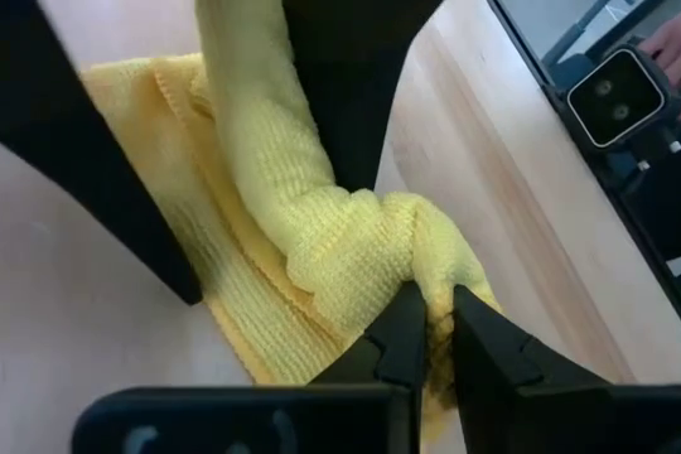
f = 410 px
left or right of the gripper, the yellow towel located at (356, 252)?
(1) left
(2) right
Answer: (1)
